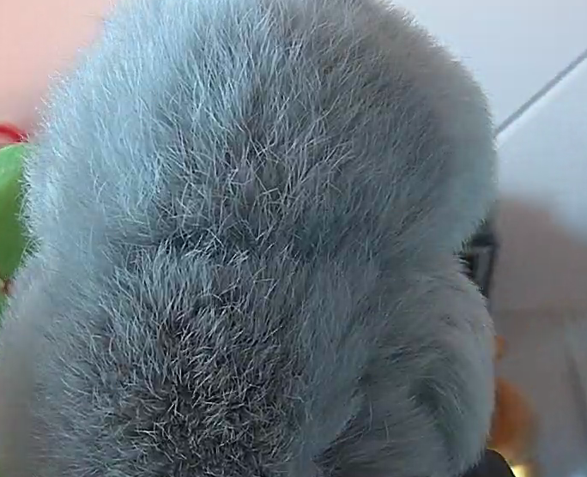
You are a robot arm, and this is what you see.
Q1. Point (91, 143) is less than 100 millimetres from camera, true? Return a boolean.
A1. True

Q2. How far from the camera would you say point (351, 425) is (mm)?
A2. Approximately 71 millimetres.

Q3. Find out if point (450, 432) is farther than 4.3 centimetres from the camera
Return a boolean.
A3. True

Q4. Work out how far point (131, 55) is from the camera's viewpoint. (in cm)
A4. Approximately 7.4 centimetres.

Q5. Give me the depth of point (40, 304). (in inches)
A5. Approximately 2.8 inches.

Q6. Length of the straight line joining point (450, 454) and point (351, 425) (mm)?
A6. Approximately 19 millimetres.

